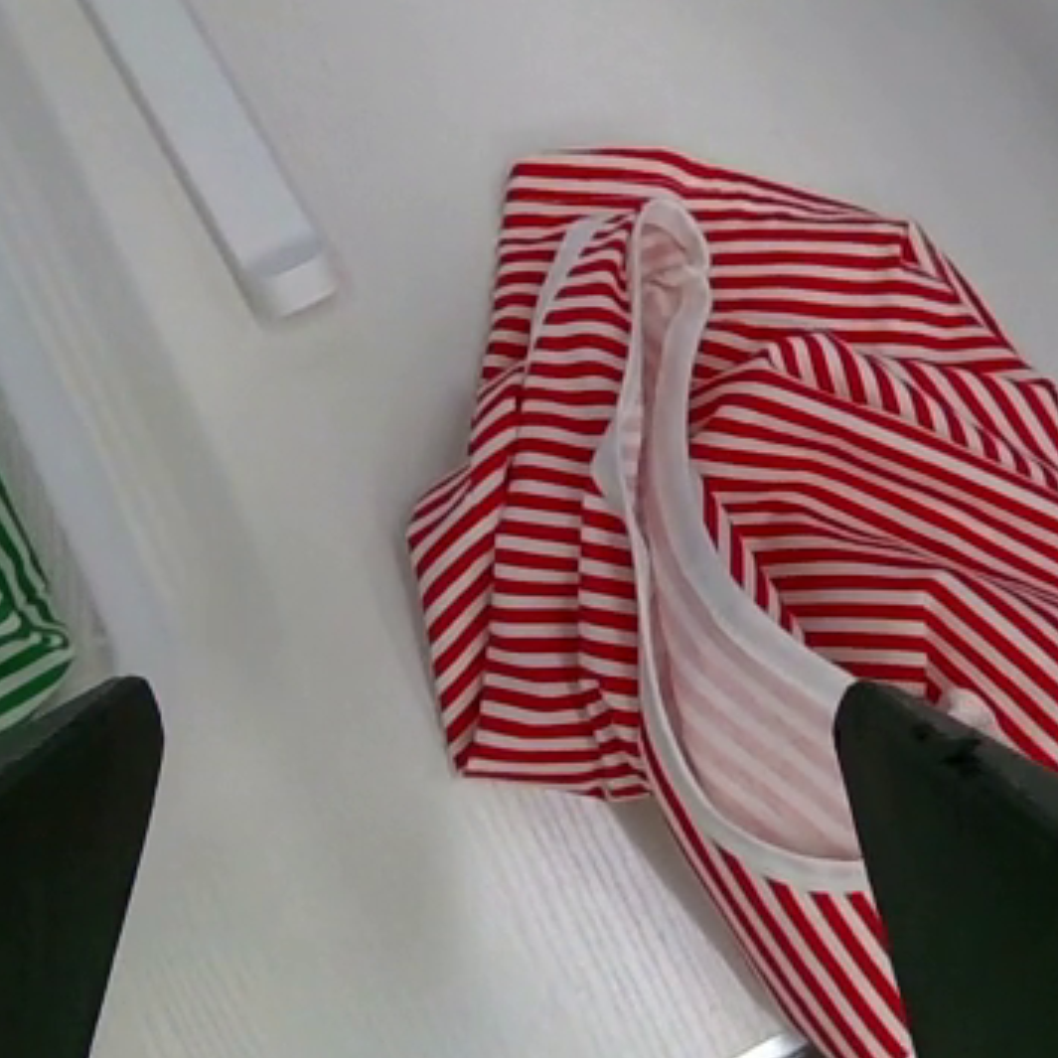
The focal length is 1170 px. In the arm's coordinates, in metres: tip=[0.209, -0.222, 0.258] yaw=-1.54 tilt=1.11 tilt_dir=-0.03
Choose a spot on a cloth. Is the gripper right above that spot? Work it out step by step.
Cloth: at (767, 475)
Where the gripper would land: (417, 799)
Error right in the picture ≈ 0.108 m
Error up in the picture ≈ 0.105 m
Picture right, in the arm's axes = (cos(yaw), sin(yaw)) = (cos(-1.54), sin(-1.54)) = (0.031, -1.000)
Picture up, in the arm's axes = (-sin(yaw), cos(yaw)) = (1.000, 0.031)
Move = error right * picture right + error up * picture up = 0.108 * (0.031, -1.000) + 0.105 * (1.000, 0.031) = (0.108, -0.105) m
New position = tip + move = (0.209, -0.222) + (0.108, -0.105) = (0.317, -0.327) m
Length of the move = sqrt(0.108^2 + (-0.105)^2) = 0.151 m
Lined up (within 0.02 m)? 0.151 >= 0.02, so no
